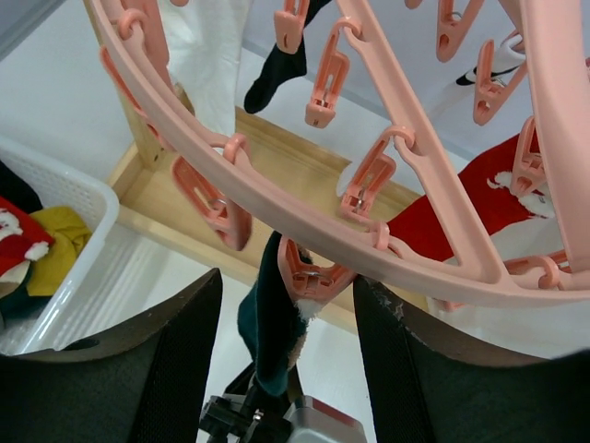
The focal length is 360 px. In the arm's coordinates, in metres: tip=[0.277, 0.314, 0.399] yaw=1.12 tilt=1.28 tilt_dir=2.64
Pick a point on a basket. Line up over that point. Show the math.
Basket: at (60, 185)
Where the gripper would land: (285, 273)
Offset right in the picture ≈ -0.231 m
Offset up in the picture ≈ 0.177 m
Picture right, in the arm's axes = (cos(yaw), sin(yaw)) = (cos(1.12), sin(1.12)) = (0.436, 0.900)
Picture up, in the arm's axes = (-sin(yaw), cos(yaw)) = (-0.900, 0.436)
Move = offset right × picture right + offset up × picture up = -0.231 × (0.436, 0.900) + 0.177 × (-0.900, 0.436) = (-0.260, -0.131) m
Target = tip + move = (0.277, 0.314) + (-0.260, -0.131) = (0.017, 0.183) m
Length of the move = √((-0.260)² + (-0.131)²) = 0.291 m
Lined up already (within 0.02 m)? 0.291 ≥ 0.02, so no
